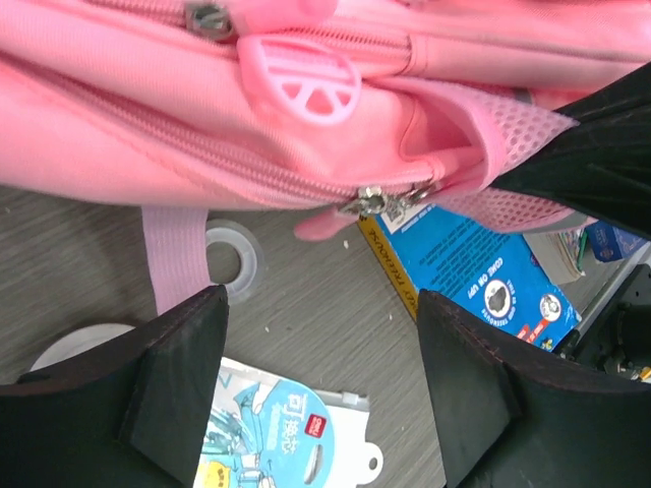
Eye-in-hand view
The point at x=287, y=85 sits 11.5 centimeters from the camera.
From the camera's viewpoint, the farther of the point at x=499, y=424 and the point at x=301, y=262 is the point at x=301, y=262.
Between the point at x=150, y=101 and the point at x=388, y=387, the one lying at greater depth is the point at x=388, y=387.
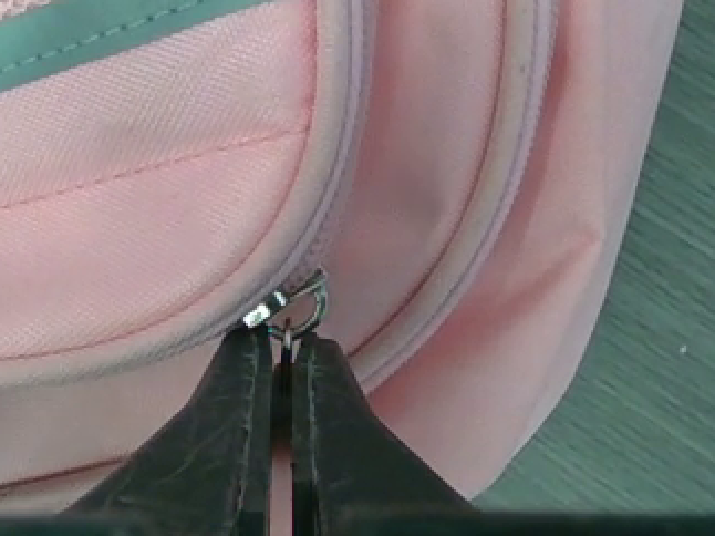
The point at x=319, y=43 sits 13.3 centimeters from the camera.
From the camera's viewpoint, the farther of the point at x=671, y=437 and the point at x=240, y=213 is the point at x=671, y=437.
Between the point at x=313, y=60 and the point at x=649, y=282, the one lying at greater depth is the point at x=649, y=282.
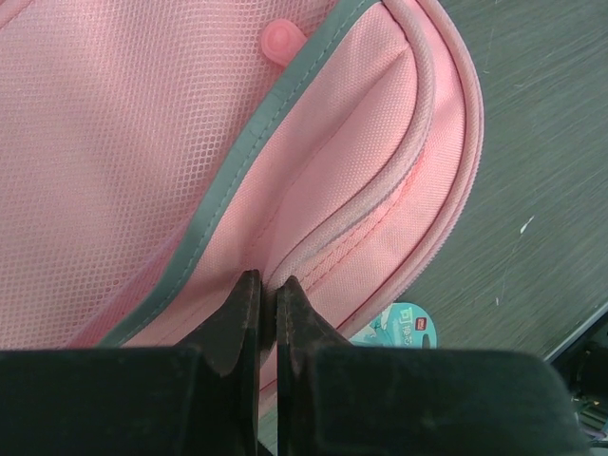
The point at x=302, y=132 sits 13.7 centimeters from the camera.
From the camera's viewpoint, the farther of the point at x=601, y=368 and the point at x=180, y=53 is the point at x=601, y=368.
